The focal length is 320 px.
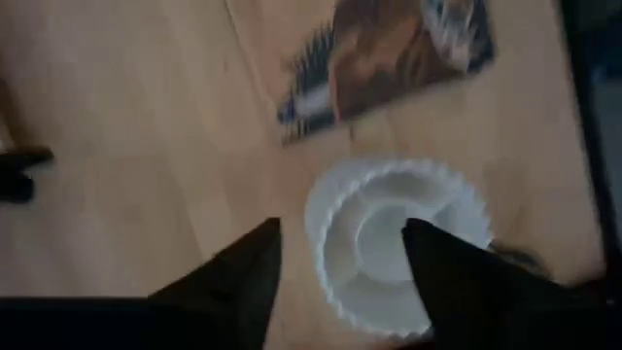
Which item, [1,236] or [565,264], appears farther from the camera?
[565,264]

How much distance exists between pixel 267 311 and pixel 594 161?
412 mm

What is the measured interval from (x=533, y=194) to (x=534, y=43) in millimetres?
158

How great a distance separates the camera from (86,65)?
27.8cm

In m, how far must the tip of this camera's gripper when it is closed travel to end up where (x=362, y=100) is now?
0.20

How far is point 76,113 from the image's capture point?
0.921 feet

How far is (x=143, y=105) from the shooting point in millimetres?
286

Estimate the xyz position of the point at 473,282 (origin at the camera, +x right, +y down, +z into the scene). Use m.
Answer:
(0.035, 0.023, 0.069)

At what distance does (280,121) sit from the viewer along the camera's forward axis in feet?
0.96

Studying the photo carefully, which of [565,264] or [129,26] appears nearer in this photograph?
[129,26]

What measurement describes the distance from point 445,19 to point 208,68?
0.722 ft

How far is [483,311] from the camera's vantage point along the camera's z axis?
0.07 m

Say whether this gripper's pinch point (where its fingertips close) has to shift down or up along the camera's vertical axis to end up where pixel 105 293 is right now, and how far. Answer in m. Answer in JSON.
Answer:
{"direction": "down", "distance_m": 0.092}

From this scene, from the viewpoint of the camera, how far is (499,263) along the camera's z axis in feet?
0.24

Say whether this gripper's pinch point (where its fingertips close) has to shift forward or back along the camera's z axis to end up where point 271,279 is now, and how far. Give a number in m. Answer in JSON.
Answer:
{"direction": "back", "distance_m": 0.021}

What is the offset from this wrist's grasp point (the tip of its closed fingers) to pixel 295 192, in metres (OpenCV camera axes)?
(-0.027, -0.005, 0.199)

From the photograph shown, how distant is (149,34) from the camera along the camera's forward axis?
0.919ft

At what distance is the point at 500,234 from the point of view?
337 mm

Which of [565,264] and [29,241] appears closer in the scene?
[29,241]

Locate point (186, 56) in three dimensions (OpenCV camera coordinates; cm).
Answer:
(-11.6, -11.0, 28.5)

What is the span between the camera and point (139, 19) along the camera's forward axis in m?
0.28

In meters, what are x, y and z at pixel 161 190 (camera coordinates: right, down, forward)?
(-0.143, 0.011, 0.295)

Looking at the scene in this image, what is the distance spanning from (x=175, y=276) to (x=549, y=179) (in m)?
0.40

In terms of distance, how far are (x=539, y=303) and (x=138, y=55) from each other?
32.8 cm

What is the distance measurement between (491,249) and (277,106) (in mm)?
267
